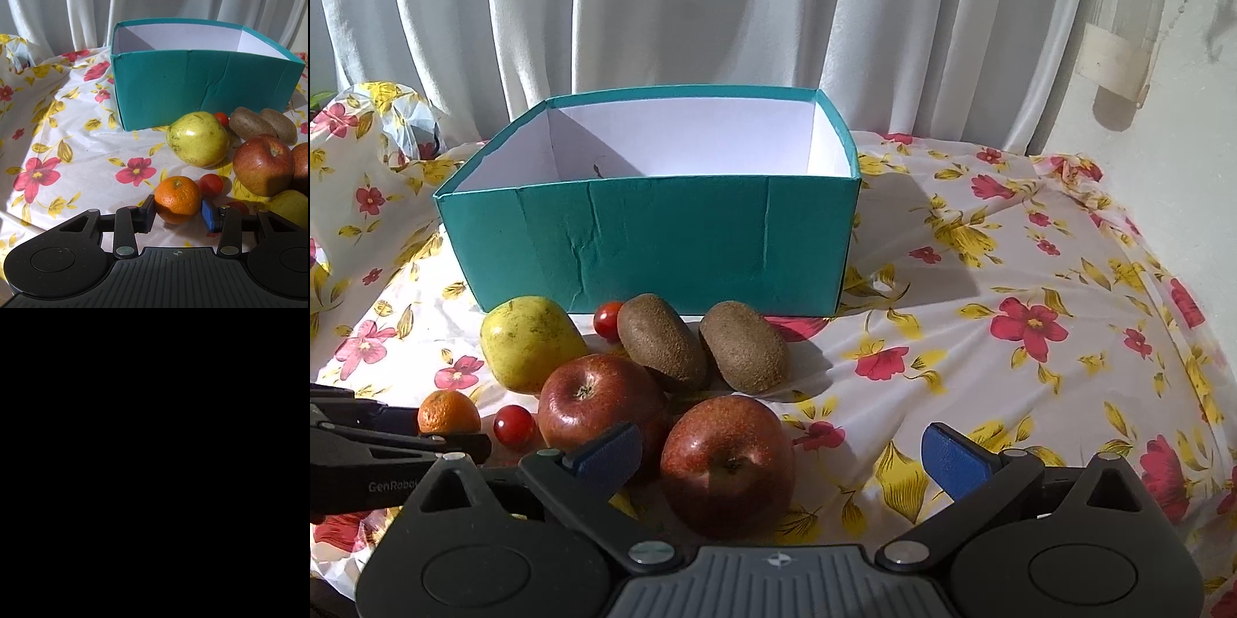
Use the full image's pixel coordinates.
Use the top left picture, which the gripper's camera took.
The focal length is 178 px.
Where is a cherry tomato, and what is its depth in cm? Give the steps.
Position in the image: (211, 185)
Endpoints: (205, 174), (217, 196)
Span in pixels = √((217 - 205)² + (196 - 174)²) = 25 px
Real span ≈ 2.6 cm
Depth = focal length × real span / span in pixels = 178 × 2.6 / 25 = 18.5 cm
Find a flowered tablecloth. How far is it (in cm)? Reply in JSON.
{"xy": [65, 147], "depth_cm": 20.9}
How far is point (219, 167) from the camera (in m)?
0.205
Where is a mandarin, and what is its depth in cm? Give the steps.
Position in the image: (178, 199)
Endpoints: (176, 176), (180, 224)
Span in pixels = √((180 - 176)² + (224 - 176)²) = 48 px
Real span ≈ 3.7 cm
Depth = focal length × real span / span in pixels = 178 × 3.7 / 48 = 13.7 cm
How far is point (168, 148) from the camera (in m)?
0.216
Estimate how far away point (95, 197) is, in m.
0.173
